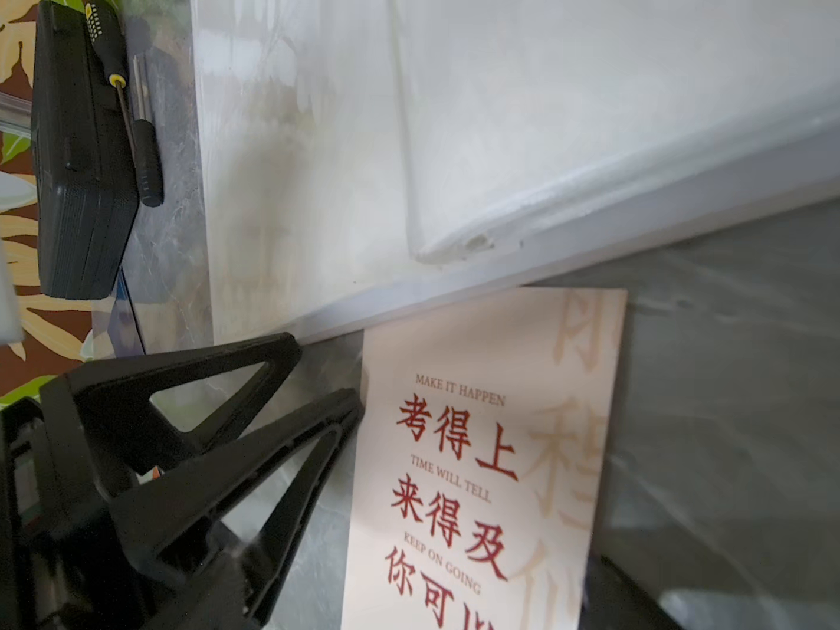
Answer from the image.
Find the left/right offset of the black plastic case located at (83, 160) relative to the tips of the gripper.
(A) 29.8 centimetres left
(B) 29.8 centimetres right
A
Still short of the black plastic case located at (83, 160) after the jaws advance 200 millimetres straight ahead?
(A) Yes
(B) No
A
